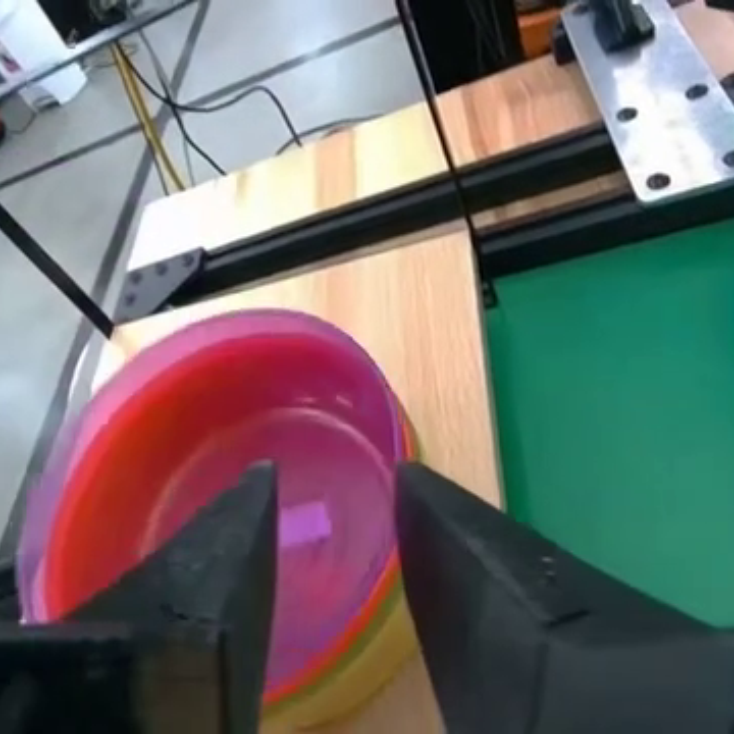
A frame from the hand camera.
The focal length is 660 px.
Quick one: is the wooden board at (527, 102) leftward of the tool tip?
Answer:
Nope
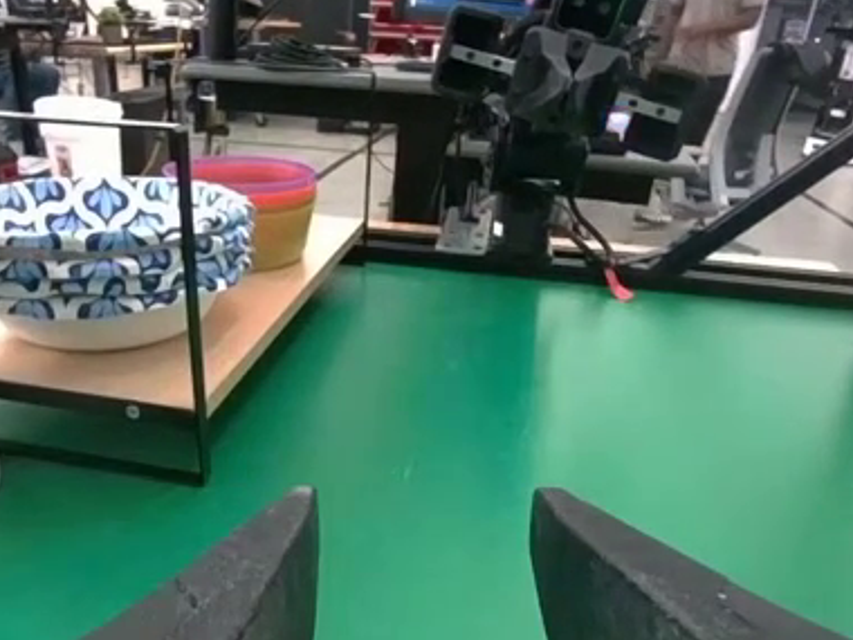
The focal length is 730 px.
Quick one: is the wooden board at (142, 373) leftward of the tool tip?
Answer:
Yep
